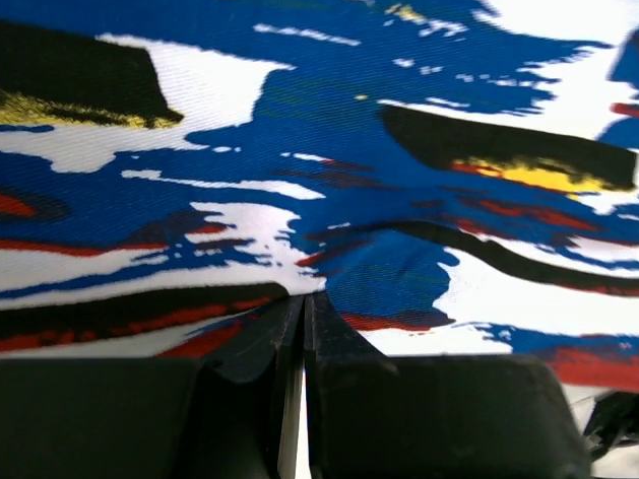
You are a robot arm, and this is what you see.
(1) What is the direct line distance between point (371, 36) and point (485, 302)? Report lengths in m.
Solution: 0.115
(2) Please estimate how far point (12, 54) lies from the cloth seen at (328, 129). Report lengths in m.
Solution: 0.083
(3) Q: distance between point (293, 325) and point (61, 149)? Report lengths in m.
Solution: 0.077
(4) Taking depth into account, what's the distance between point (463, 151) and point (119, 295)? Report lengths in m.
Solution: 0.128
(5) Can you tell if the cloth seen at (328, 129) is more than 0.3 meters away from the camera? True or false?
Solution: False.
